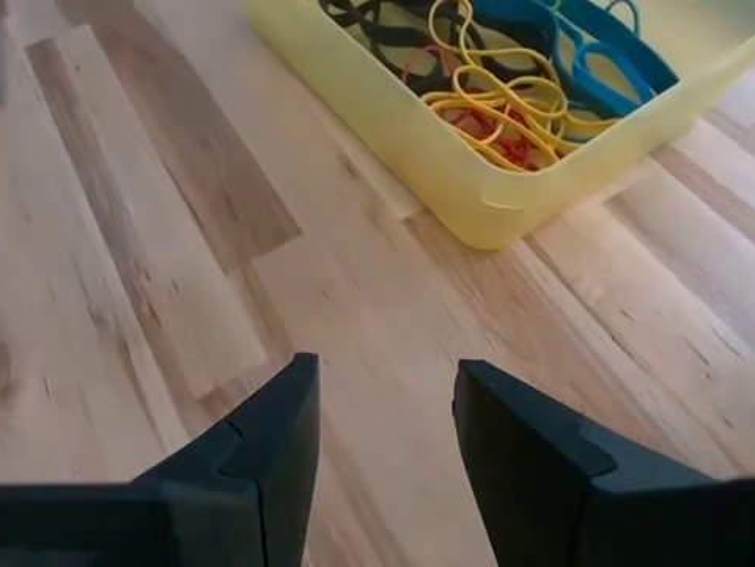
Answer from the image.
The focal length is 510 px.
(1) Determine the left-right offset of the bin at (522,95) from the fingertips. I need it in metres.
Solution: right 0.086 metres
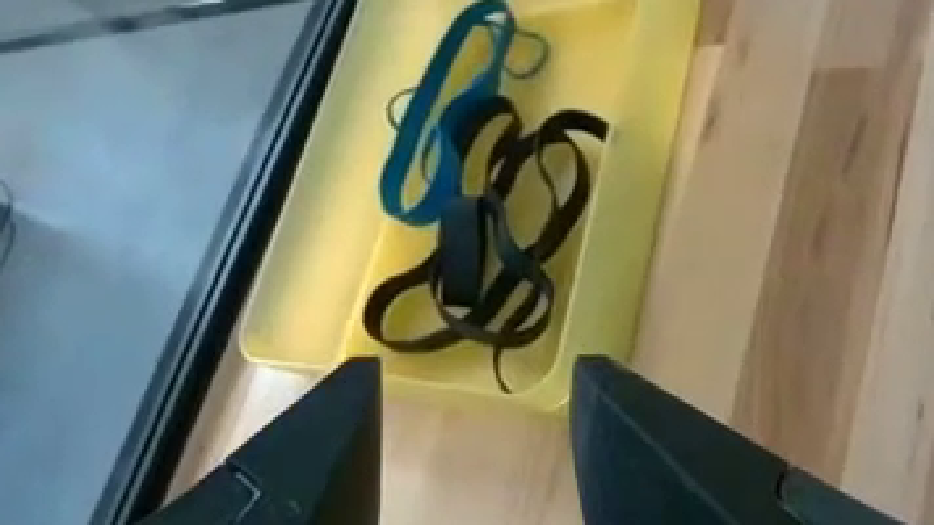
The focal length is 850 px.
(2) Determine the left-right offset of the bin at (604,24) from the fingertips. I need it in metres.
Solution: right 0.092 metres
